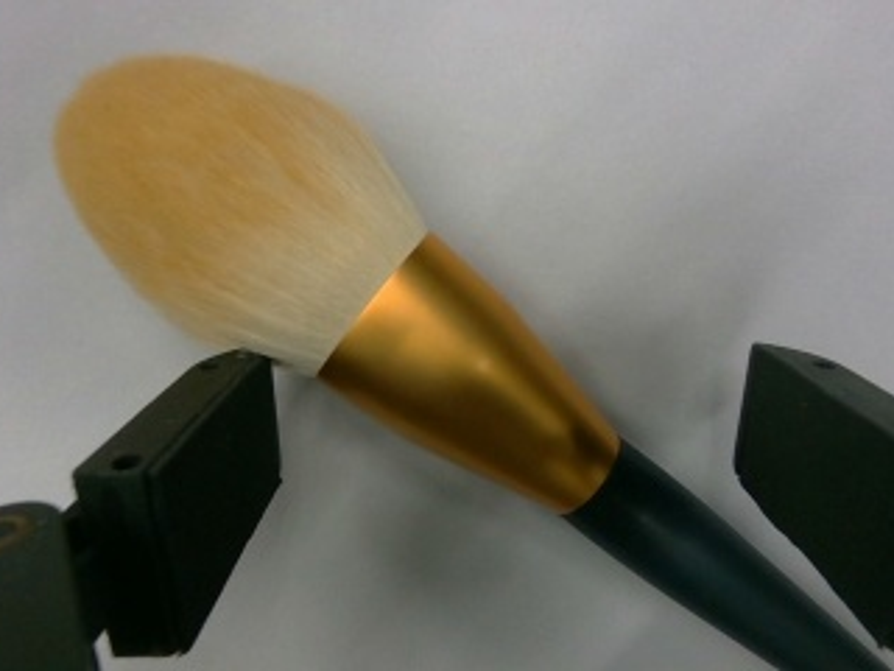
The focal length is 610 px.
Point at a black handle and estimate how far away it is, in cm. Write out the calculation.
Pixel: (643, 518)
Endpoints: (705, 617), (756, 551)
Size in the image = sqrt((756 - 705)^2 + (617 - 551)^2) = 83 px
True size ≈ 1.3 cm
Distance = focal length * true size / size in the image = 610 * 1.3 / 83 = 9.6 cm
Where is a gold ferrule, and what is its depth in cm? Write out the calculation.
Pixel: (442, 364)
Endpoints: (372, 303), (605, 478)
Size in the image = sqrt((605 - 372)^2 + (478 - 303)^2) = 291 px
True size ≈ 4.3 cm
Distance = focal length * true size / size in the image = 610 * 4.3 / 291 = 9.0 cm
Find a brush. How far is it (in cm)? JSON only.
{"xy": [244, 208], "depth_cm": 8.0}
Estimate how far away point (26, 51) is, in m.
0.108
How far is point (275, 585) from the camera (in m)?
0.120
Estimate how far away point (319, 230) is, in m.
0.081
